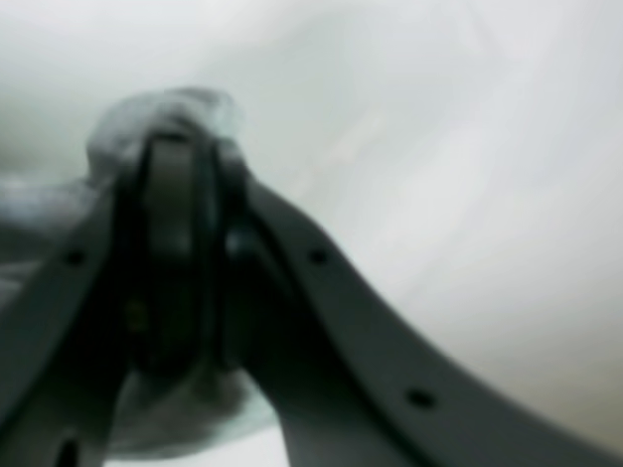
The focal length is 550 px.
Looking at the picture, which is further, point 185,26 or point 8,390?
point 185,26

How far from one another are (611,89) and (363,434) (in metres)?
0.386

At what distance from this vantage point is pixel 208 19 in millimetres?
314

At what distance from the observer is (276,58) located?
33.5 cm

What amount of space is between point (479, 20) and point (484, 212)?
0.469 ft

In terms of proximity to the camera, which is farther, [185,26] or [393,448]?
[185,26]

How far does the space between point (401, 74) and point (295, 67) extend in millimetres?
67

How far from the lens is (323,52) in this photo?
0.339m

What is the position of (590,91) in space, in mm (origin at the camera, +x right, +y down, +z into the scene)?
(172, -91, 385)

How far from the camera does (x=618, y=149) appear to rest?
41.2 centimetres

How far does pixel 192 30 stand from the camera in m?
0.315

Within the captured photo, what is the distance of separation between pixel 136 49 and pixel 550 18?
248 millimetres

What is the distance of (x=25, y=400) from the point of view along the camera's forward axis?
0.178ft

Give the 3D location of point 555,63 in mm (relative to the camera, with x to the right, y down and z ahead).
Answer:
(146, -106, 369)

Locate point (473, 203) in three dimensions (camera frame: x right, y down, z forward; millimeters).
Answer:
(112, -23, 426)

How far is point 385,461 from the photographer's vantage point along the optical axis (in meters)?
0.060

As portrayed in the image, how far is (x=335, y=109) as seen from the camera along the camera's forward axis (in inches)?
14.33

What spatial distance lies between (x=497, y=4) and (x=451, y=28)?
0.027 meters

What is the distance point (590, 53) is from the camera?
36.9 cm

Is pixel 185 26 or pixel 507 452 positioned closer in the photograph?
pixel 507 452

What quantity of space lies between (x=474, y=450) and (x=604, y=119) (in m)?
0.393
